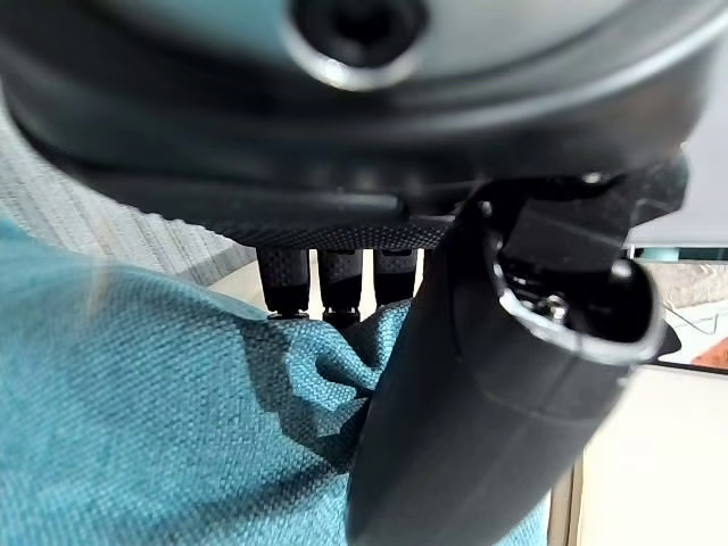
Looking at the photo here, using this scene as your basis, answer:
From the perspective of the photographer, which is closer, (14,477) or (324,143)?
(324,143)

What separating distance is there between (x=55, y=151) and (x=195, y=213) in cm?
2.5

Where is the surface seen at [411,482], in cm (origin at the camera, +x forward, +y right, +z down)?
(9.2, 0.8, 5.2)

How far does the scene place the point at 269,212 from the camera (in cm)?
7.8

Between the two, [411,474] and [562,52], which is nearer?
[562,52]

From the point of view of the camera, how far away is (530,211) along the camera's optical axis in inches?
2.53

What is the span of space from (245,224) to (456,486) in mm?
83

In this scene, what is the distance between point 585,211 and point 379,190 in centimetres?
4.0

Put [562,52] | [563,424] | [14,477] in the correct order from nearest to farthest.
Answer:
[562,52]
[563,424]
[14,477]

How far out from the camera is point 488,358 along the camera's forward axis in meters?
0.067

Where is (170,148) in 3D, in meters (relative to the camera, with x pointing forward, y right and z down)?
(0.061, -0.037, -0.024)

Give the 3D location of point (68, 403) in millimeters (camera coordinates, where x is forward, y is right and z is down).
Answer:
(103, -94, 35)

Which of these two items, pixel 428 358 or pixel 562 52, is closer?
pixel 562 52

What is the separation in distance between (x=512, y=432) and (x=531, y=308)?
0.090 feet

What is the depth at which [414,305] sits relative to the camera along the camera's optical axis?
0.087 metres

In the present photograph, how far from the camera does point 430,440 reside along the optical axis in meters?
0.083

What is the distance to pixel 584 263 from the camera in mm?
68

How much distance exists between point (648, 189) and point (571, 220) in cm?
1.6

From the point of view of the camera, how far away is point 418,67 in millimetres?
51

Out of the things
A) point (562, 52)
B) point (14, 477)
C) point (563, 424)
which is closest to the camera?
point (562, 52)

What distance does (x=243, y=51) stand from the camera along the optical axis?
0.164 feet

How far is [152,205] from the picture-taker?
0.076 metres

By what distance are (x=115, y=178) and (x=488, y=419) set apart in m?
0.090
